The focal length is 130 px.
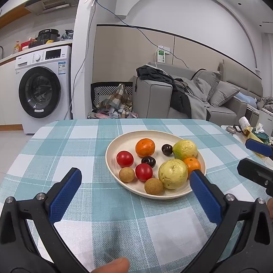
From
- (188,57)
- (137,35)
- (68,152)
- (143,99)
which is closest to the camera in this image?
(68,152)

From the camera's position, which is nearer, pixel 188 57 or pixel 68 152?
pixel 68 152

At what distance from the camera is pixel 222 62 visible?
1.530 metres

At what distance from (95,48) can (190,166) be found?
162.6 centimetres

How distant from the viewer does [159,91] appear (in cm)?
90.5

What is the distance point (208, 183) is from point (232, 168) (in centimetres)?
25.6

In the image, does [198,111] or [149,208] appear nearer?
[149,208]

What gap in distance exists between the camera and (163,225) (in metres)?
0.145

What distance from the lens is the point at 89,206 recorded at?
0.161m

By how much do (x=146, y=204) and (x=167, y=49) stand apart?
1.763 meters

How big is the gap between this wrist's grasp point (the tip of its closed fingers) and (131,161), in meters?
0.098

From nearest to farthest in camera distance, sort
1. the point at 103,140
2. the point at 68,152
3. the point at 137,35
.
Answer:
the point at 68,152 → the point at 103,140 → the point at 137,35

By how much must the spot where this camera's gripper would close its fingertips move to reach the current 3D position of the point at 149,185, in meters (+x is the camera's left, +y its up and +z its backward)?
(-0.020, -0.040, -0.045)

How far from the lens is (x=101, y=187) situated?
19.6cm

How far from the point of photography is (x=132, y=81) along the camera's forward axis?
1529mm

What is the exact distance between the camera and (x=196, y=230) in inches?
5.22

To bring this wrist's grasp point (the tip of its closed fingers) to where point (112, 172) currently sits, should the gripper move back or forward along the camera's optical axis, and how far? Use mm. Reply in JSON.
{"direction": "forward", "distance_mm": 75}

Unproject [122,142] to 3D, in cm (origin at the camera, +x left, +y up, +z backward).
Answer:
(3.2, -1.3, -29.2)

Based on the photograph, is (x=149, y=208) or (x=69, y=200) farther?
(x=149, y=208)

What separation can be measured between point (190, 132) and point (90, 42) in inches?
48.72

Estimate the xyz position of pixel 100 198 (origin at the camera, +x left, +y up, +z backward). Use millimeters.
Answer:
(54, -96, -177)

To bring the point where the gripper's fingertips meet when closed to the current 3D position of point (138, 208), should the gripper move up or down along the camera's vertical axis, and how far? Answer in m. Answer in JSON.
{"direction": "down", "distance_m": 0.076}

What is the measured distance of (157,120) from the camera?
46.6cm

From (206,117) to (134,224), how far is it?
3.921ft

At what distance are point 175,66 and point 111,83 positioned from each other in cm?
86.1

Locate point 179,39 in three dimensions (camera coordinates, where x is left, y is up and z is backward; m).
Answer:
(-0.594, 1.312, -1.332)

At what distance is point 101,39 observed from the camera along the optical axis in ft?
3.922
